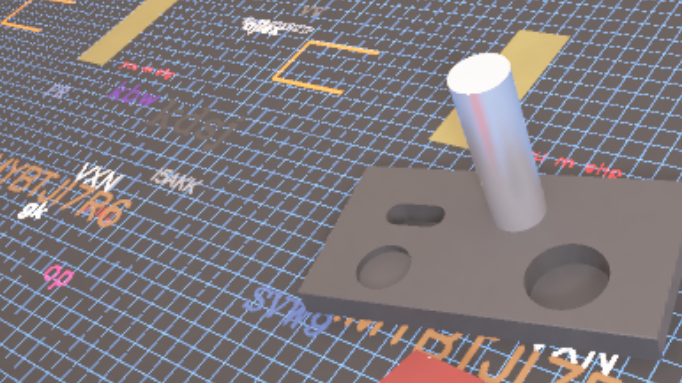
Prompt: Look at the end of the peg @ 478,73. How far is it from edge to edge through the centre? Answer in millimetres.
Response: About 22 mm

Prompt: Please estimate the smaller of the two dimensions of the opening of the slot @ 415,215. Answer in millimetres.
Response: About 12 mm

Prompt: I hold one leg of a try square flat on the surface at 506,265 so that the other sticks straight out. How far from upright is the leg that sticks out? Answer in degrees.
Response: About 0 degrees

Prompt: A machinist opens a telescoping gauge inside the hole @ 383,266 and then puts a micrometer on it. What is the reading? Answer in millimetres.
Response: About 23 mm

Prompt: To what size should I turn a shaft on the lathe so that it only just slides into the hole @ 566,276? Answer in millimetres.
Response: About 32 mm

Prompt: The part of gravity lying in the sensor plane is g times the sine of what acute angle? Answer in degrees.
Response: About 51 degrees

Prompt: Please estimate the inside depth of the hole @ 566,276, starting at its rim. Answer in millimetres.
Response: About 12 mm

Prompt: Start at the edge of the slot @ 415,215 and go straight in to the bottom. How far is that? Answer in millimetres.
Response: About 11 mm

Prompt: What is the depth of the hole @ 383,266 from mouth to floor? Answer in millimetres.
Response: About 4 mm

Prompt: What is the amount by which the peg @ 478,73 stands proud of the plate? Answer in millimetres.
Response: About 69 mm

